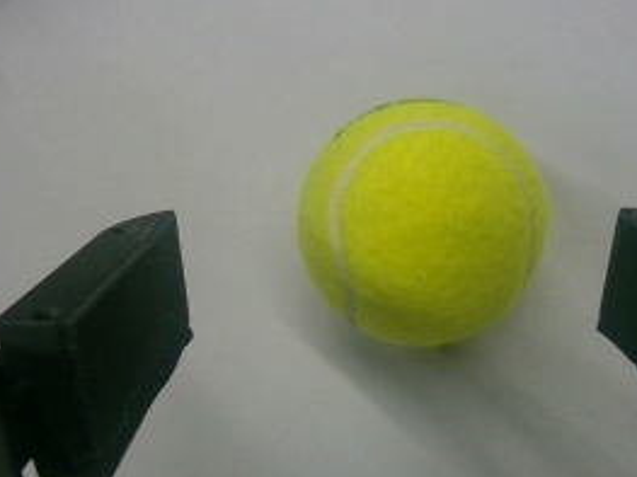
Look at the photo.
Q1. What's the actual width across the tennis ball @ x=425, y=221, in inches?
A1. about 2.4 inches

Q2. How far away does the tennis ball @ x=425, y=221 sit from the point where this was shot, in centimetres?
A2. about 11.1 centimetres

